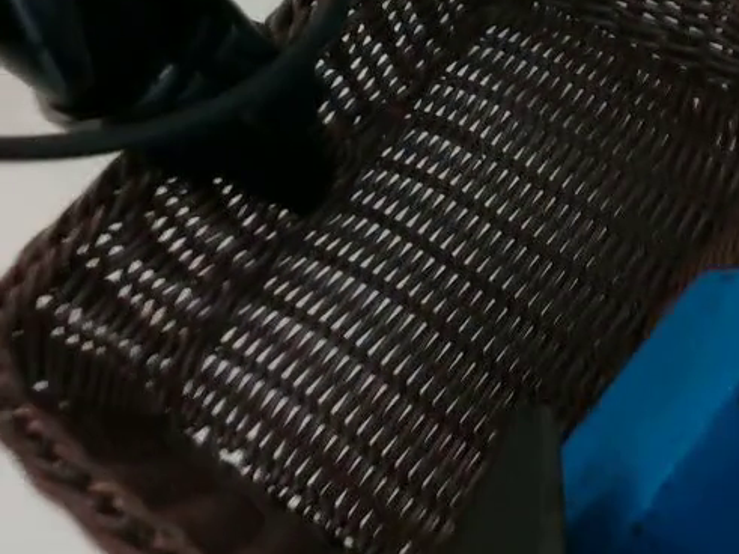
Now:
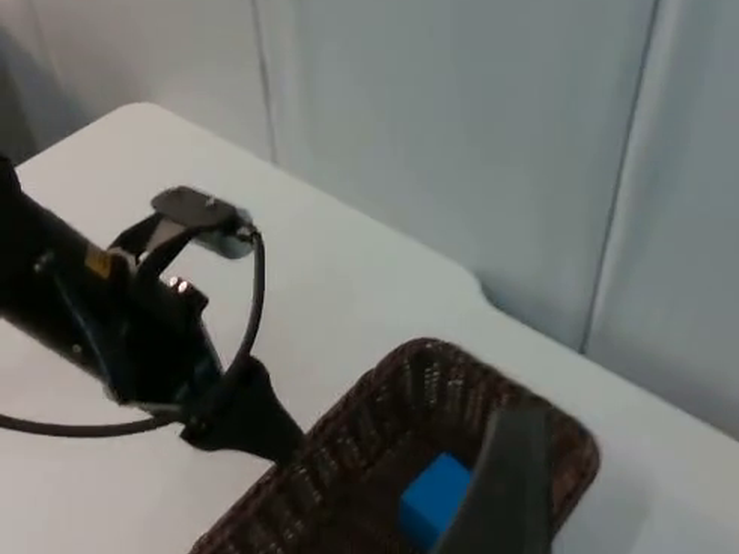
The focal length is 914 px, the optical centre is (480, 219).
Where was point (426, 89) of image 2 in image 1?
out of view
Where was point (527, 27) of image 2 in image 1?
out of view
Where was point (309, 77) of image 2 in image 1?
out of view
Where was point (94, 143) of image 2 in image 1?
out of view
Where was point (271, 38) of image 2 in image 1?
out of view
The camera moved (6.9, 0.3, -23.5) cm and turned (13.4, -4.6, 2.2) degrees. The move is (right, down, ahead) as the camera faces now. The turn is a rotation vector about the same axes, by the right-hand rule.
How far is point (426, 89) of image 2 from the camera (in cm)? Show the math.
In image 1: out of view, so can't triangulate
Depth by eye ≈ 83.0 cm
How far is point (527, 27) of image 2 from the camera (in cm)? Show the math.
In image 1: out of view, so can't triangulate
Depth by eye ≈ 71.5 cm
